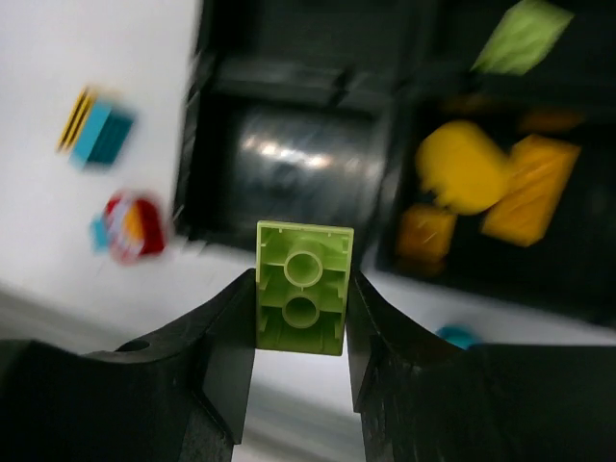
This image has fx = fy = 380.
**Question:** Can you see the lime green lego? Format: JSON
**Answer:** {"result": true}

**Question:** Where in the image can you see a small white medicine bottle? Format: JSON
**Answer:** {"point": null}

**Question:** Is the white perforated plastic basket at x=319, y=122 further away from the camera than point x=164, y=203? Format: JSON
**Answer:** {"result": null}

